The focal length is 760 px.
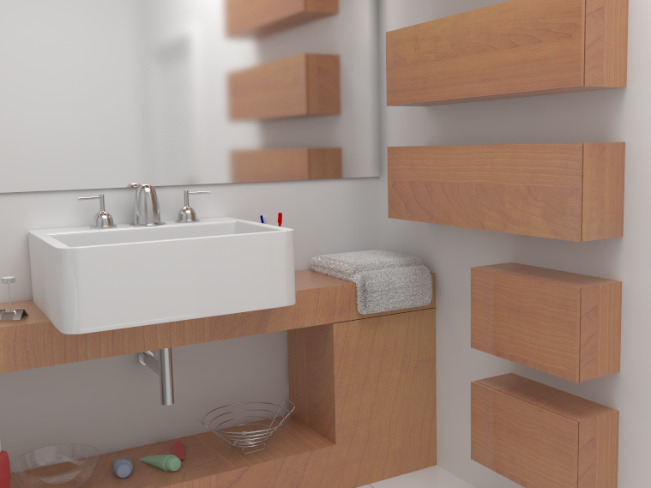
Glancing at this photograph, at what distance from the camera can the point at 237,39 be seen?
2.61 meters

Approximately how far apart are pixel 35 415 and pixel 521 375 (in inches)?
60.0

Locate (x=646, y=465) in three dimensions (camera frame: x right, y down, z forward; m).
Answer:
(0.83, 0.57, 1.94)

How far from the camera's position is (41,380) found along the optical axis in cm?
243

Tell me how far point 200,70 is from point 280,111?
0.32m

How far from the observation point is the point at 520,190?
204 cm

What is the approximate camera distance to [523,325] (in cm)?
207

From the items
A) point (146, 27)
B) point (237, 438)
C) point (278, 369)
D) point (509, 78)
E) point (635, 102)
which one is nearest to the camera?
point (635, 102)

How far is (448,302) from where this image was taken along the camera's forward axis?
8.62ft

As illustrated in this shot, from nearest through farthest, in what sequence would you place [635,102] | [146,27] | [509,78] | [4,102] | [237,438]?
1. [635,102]
2. [509,78]
3. [4,102]
4. [146,27]
5. [237,438]

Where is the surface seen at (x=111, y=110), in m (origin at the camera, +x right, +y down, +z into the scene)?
(-0.68, -0.42, 2.43)

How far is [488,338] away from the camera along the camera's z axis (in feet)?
7.23

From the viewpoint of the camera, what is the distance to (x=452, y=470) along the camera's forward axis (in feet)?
8.82

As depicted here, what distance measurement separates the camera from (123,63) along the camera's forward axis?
2439mm

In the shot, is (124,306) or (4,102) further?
(4,102)

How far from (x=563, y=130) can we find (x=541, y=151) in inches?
7.6

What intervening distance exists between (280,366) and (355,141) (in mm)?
887

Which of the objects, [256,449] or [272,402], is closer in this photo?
[256,449]

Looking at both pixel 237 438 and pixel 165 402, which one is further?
pixel 237 438

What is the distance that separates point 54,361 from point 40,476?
1.56ft

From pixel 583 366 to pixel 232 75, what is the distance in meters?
1.49

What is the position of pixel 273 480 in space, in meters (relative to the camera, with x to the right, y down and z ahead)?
(-0.17, 0.76, 2.45)

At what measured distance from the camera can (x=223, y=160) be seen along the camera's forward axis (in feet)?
8.63
